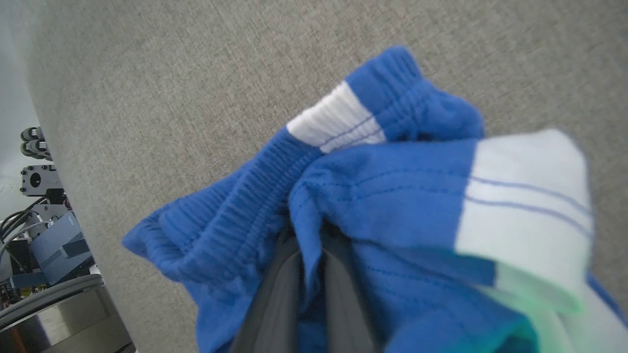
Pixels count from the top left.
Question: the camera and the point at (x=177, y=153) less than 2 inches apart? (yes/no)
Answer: No

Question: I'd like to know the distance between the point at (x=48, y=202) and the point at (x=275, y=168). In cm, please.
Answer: 53.8 centimeters

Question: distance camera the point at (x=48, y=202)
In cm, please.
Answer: 39.3 centimeters

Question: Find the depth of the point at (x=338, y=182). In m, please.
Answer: 0.080 meters

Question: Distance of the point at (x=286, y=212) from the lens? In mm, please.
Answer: 89 millimeters

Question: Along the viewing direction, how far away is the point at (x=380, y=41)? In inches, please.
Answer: 3.9 inches

